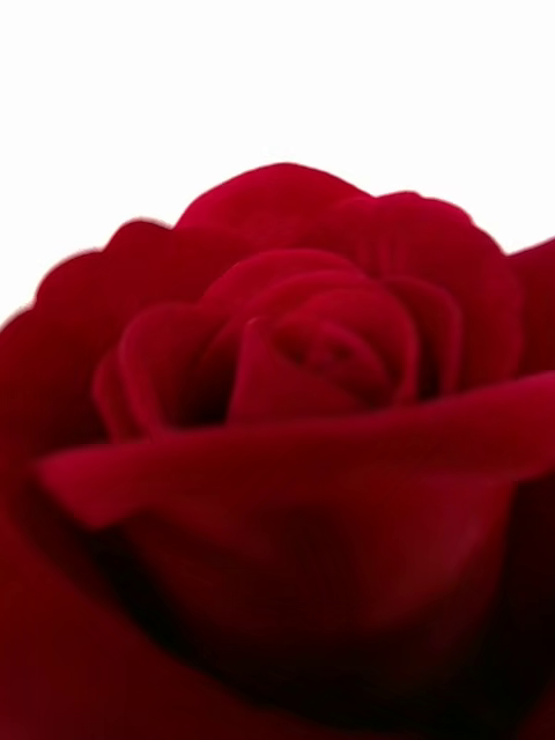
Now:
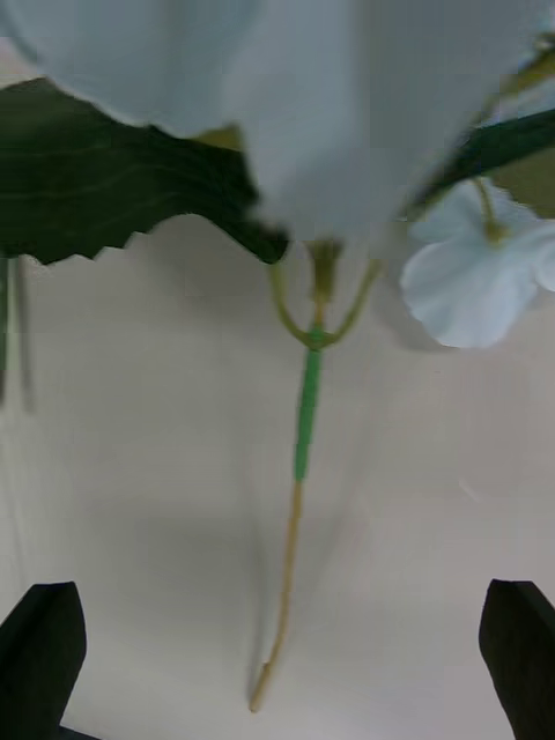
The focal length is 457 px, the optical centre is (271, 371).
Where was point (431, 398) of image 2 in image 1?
out of view
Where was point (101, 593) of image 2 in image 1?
out of view
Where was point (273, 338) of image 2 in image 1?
out of view
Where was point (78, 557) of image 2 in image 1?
out of view
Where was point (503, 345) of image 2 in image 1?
out of view
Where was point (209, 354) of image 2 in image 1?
out of view
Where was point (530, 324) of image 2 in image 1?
out of view
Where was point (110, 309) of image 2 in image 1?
out of view
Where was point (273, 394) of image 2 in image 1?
out of view
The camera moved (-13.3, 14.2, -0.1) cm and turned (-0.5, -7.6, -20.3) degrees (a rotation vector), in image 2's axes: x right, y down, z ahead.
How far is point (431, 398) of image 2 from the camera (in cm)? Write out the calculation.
Match in image 1: out of view, so can't triangulate
Depth by eye ~ 15.1 cm
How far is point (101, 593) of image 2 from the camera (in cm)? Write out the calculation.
Match in image 1: out of view, so can't triangulate
Depth by eye ~ 21.9 cm
